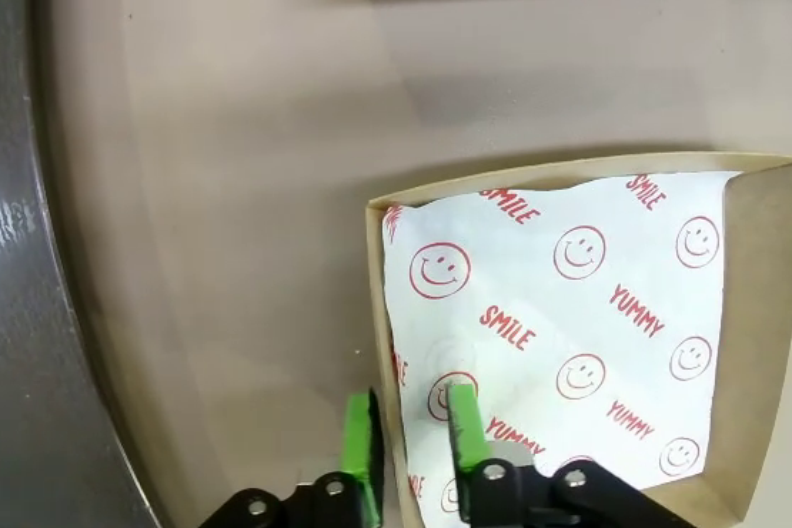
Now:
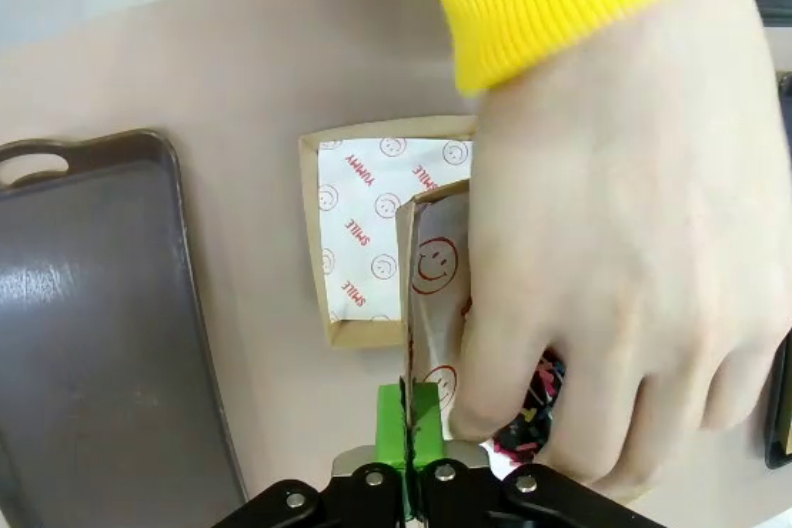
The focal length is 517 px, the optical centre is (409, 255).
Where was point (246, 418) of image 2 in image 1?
[125, 249]
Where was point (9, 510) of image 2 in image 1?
out of view
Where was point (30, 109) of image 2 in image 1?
out of view
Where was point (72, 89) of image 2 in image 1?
out of view
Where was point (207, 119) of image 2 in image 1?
out of view
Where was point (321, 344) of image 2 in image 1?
[307, 34]
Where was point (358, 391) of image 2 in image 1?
[400, 160]
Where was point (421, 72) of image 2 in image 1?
out of view
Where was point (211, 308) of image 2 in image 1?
out of view
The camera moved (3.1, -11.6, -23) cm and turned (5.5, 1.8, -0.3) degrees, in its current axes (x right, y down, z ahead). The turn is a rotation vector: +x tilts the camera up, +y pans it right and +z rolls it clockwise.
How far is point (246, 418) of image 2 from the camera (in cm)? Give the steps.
Same point in image 1: (125, 249)
Lens distortion: too large to triangulate
Estimated depth ≈ 37.7 cm
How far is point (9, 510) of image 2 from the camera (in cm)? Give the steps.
Same point in image 1: out of view, so can't triangulate
Estimated depth ≈ 35.8 cm
